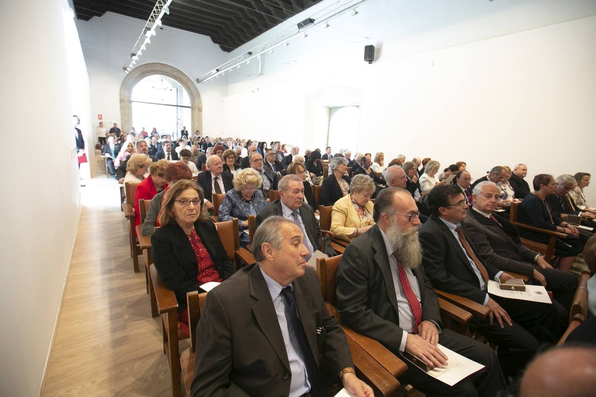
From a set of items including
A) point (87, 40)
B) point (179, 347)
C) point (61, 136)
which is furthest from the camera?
point (87, 40)

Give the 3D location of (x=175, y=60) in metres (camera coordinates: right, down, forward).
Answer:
(-7.62, -8.55, 17.91)

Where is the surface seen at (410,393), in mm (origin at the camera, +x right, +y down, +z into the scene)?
(709, 1224, 1815)

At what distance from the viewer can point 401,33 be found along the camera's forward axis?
29.3ft

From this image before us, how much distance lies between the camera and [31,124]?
7.23ft

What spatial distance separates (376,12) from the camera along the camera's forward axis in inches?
378

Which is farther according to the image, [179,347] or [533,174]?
[533,174]

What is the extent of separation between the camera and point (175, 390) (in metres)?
1.83

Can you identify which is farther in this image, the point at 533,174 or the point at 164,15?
the point at 164,15

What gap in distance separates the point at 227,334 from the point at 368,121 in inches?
389

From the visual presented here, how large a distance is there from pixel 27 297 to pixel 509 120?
341 inches

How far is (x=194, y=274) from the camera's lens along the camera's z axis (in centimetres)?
205

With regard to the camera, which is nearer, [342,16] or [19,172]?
[19,172]

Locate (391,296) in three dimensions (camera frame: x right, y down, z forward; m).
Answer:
(0.56, 0.58, 1.71)

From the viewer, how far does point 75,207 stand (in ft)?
15.3

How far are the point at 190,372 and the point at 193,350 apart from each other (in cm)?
15

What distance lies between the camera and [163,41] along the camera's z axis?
17.4 metres

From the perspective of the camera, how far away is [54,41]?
3494mm

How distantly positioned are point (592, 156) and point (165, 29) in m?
20.2

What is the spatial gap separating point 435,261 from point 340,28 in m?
11.1

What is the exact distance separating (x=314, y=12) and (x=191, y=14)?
723 cm

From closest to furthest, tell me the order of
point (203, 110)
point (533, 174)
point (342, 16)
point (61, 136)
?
point (61, 136)
point (533, 174)
point (342, 16)
point (203, 110)

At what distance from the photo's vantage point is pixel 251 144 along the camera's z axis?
341 inches
